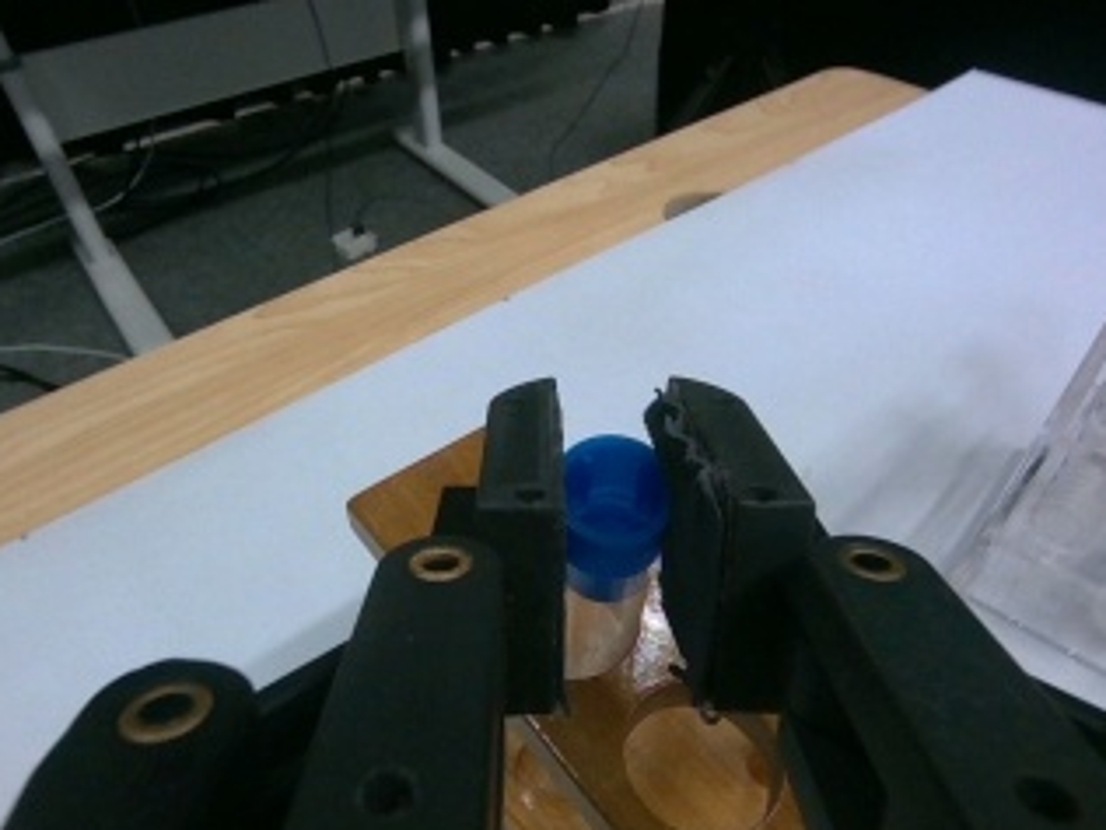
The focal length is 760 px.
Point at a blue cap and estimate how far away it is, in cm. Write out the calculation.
Pixel: (614, 478)
Opposite edges: (613, 435), (620, 596)
Size in pixels = √((620 − 613)² + (596 − 435)²) = 161 px
True size ≈ 2.0 cm
Depth = focal length × true size ÷ size in pixels = 760 × 2.0 ÷ 161 = 9.4 cm
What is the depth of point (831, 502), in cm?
25.0
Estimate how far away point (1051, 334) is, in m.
0.310
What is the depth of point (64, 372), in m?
1.271
